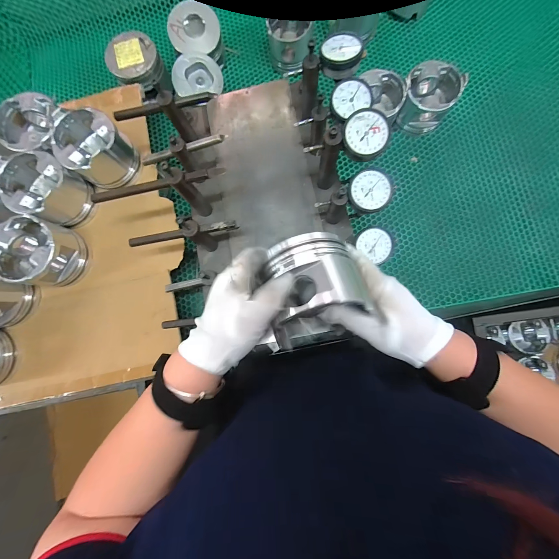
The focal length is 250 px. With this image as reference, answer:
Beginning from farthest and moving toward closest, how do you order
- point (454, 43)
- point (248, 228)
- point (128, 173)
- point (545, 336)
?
point (545, 336) > point (454, 43) > point (128, 173) > point (248, 228)

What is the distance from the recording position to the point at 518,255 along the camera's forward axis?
51.8 cm

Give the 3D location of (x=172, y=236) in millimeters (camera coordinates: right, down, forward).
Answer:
(-146, -59, 346)

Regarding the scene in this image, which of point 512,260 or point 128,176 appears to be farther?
point 512,260

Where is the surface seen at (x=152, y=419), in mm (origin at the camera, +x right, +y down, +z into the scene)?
(-120, 131, 238)

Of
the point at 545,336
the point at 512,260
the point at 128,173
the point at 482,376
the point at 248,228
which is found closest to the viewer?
the point at 482,376

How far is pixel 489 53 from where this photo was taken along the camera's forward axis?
58.1 centimetres

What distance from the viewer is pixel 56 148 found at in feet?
1.30

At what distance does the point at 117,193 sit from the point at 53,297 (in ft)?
0.84

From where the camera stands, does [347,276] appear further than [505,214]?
No

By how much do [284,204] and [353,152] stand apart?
0.13 meters

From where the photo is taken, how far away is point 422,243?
0.52 m

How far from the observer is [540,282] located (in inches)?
20.00

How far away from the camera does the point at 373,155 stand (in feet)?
0.98

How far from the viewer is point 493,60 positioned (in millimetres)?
583

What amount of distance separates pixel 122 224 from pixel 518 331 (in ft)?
3.56

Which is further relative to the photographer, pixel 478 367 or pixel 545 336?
pixel 545 336

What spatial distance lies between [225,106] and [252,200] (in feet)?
0.58

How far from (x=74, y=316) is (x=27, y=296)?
2.91 inches

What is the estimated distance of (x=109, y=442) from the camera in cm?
24.6

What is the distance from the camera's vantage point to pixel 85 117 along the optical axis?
40.0 centimetres

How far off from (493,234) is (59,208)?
31.61 inches

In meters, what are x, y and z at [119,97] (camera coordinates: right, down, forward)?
(-0.300, -0.343, 0.474)
